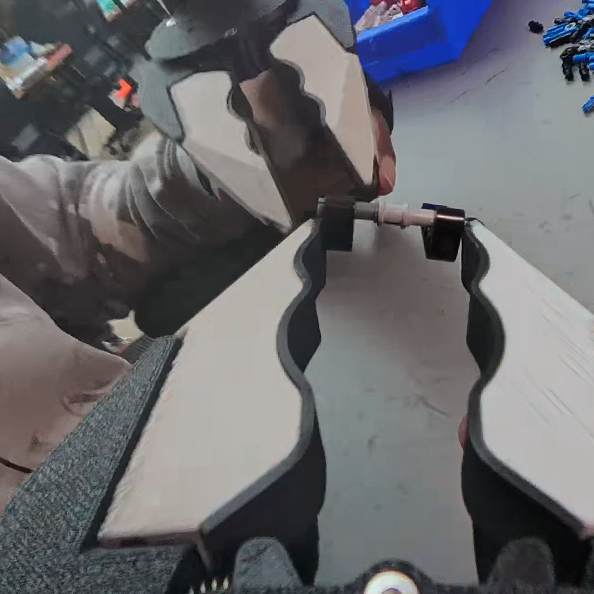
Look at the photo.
Which of the spot at (131, 492) and the spot at (195, 98) is at the greater distance from the camera? Answer: the spot at (195, 98)
the camera and the spot at (215, 369) more than 5 cm apart? Return a boolean. Answer: true
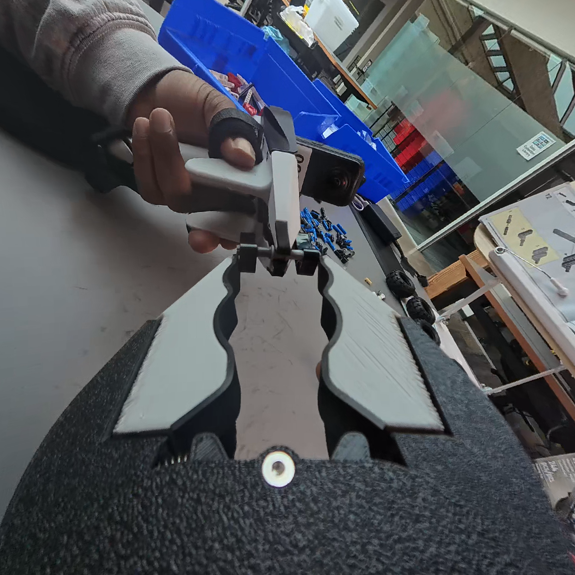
Which of the spot at (502, 161) and the instruction booklet at (547, 248) is at the greater distance from the camera? Answer: the spot at (502, 161)
the camera and the grey table at (16, 277) more than 30 cm apart? Return a boolean. Answer: false
